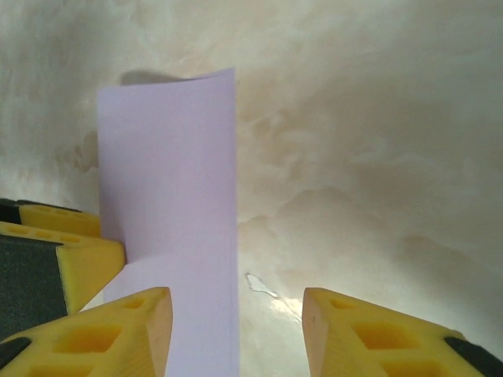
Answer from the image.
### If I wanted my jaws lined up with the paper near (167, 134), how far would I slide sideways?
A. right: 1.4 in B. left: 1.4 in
B

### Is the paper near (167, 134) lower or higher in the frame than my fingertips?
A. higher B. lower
A

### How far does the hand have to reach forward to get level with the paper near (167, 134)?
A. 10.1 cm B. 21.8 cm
A

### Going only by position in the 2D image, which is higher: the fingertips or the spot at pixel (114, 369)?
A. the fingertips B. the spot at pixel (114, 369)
A

